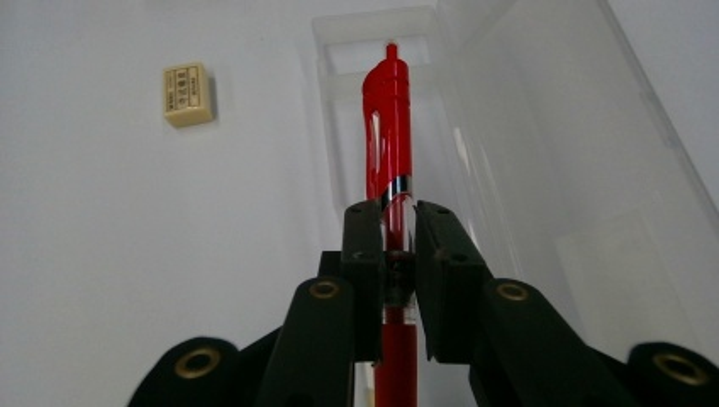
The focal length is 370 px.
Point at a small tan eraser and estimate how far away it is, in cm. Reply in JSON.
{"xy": [185, 95], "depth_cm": 19.9}
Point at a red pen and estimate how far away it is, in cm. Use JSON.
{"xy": [385, 87], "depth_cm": 9.9}
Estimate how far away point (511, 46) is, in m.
0.226
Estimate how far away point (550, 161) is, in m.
0.198
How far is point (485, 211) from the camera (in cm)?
18.8
